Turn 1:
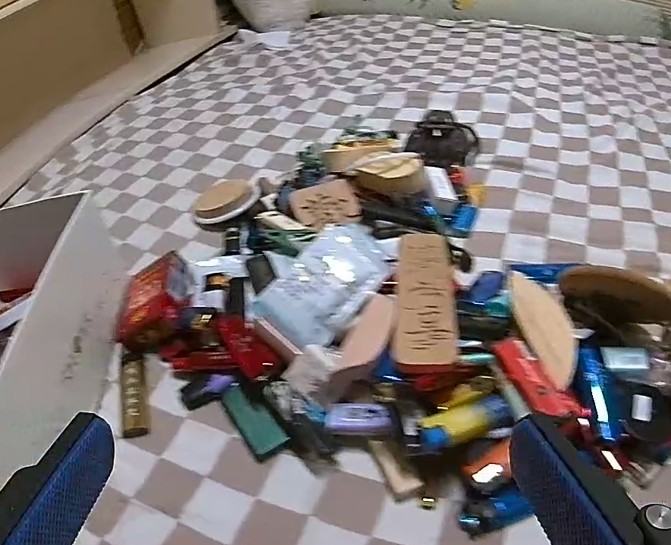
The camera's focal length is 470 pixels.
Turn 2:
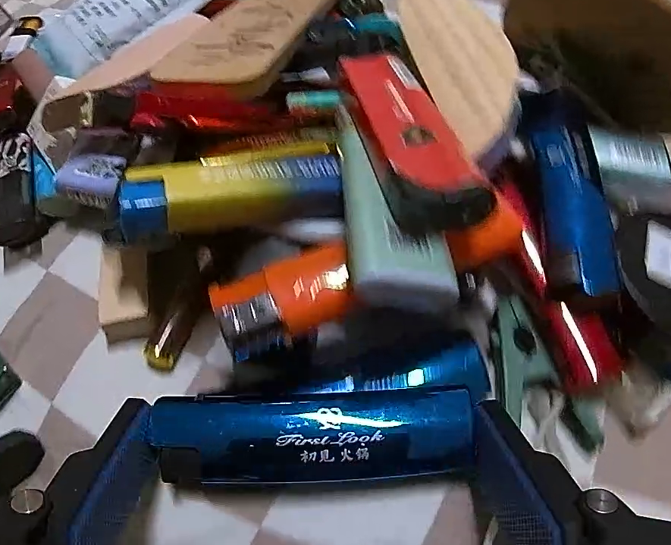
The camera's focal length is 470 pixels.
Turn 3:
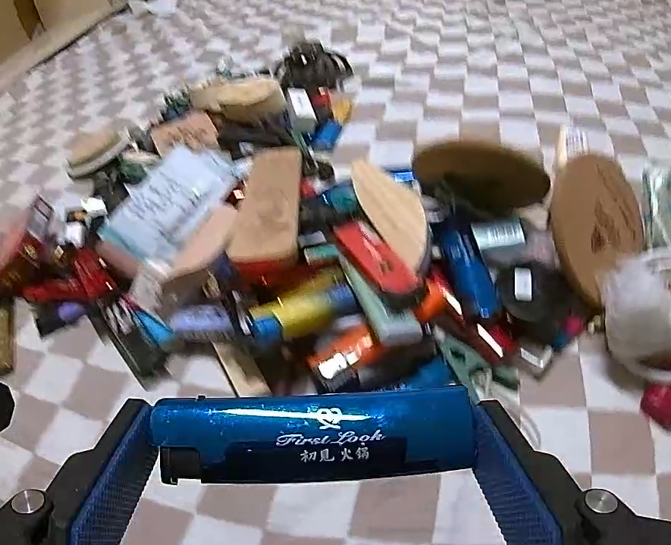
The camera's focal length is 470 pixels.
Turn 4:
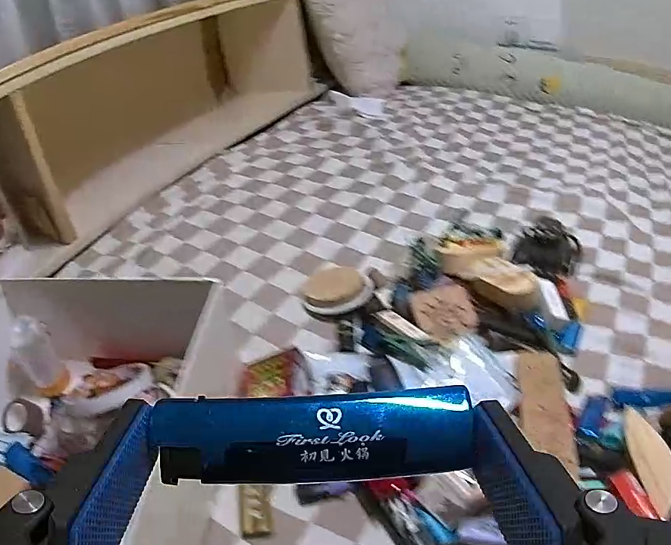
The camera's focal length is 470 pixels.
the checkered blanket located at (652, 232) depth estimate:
556 millimeters
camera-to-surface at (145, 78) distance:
938 millimeters
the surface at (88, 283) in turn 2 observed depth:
151 millimeters
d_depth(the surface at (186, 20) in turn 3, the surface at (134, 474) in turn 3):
691 millimeters
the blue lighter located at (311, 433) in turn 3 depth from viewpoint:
100 millimeters
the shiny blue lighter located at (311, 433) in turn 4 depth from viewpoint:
101 millimeters
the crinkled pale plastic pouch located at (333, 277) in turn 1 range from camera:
358 millimeters
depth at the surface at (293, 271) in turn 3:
277 millimeters
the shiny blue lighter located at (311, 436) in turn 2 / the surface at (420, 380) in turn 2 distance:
34 millimeters
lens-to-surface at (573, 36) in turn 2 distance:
144 millimeters
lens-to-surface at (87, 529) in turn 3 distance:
63 millimeters
